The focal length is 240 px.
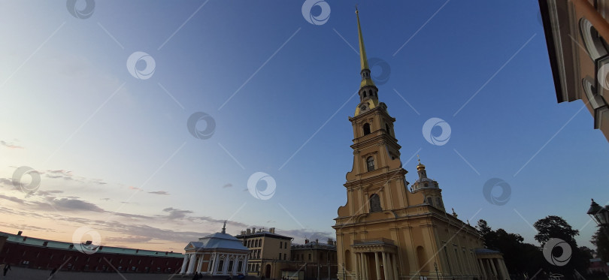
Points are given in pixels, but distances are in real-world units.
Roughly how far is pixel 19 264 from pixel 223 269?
36.9 meters

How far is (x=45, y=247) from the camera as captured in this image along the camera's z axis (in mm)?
44438

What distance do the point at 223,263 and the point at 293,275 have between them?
49.1 ft

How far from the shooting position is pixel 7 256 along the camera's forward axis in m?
40.2

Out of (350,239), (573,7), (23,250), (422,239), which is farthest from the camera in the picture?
(23,250)

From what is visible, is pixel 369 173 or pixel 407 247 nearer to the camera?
pixel 407 247

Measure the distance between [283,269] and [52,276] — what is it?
114 ft

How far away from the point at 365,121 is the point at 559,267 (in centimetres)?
5190

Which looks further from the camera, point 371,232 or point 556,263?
point 556,263

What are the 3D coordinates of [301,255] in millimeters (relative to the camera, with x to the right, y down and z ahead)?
(-615, 27072, 55562)

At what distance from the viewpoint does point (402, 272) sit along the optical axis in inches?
909

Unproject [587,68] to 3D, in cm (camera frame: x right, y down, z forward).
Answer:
(900, -227, 755)

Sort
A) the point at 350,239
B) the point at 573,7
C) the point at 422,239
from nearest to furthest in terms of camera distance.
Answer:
the point at 573,7 < the point at 422,239 < the point at 350,239

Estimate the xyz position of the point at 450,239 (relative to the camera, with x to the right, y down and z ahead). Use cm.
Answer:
(1669, 1133, 2712)

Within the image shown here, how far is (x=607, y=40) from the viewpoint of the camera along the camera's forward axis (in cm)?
491

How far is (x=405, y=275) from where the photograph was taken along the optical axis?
22984mm

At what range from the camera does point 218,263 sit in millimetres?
37344

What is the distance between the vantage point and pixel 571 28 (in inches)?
300

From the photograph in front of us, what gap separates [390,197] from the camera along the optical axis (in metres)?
26.9

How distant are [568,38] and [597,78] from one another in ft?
6.89

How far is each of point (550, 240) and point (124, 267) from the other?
89431 mm

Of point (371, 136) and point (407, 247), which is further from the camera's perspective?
point (371, 136)

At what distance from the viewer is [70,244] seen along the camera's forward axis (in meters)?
49.4
